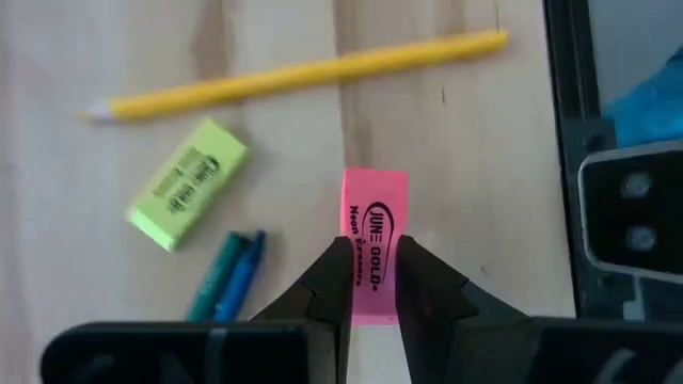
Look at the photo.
Between the spot at <391, 184> and the spot at <193, 145>, the one that lies farther from the camera is the spot at <193, 145>.
The spot at <656, 48> has a depth from the camera of 148 mm.
Relative to the camera, the spot at <209, 47> sits at a depth of 133 mm.
